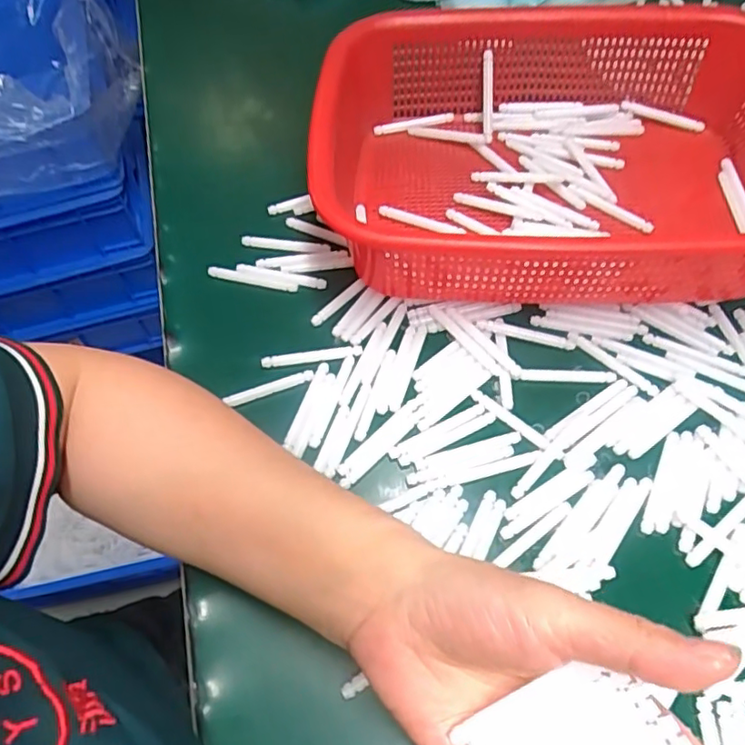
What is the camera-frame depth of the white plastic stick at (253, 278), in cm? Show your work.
Opposite edges: (207, 271), (298, 288)
True size across the line of sight ≈ 5.9 cm
Size in pixels = √((298 − 207)² + (288 − 271)²) = 93 px
Focal length ≈ 600 px
Depth = focal length × true size / size in pixels = 600 × 5.9 / 93 = 38.1 cm
